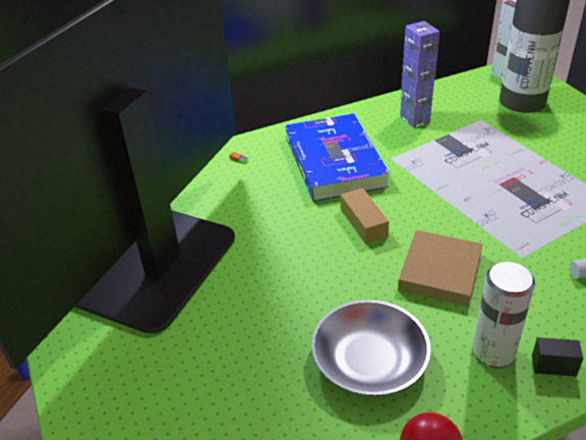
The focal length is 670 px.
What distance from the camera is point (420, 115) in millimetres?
1203

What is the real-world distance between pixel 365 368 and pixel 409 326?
0.261 feet

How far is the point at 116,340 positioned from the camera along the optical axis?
0.87m

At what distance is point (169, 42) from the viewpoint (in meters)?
0.86

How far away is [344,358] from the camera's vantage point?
82.8 centimetres

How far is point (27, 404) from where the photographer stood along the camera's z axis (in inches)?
71.23

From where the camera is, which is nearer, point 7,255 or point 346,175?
point 7,255

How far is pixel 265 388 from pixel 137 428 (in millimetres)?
152

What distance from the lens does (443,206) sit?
3.427 feet

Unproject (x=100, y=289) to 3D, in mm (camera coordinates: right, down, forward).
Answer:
(-266, 96, 927)

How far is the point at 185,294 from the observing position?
2.994 ft

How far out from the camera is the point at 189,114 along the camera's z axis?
94.9 cm

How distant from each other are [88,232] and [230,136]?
1.123 feet

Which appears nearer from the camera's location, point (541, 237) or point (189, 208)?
point (541, 237)

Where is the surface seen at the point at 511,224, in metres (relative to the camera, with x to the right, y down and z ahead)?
(0.330, 0.007, 1.005)

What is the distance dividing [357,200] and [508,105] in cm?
42.5
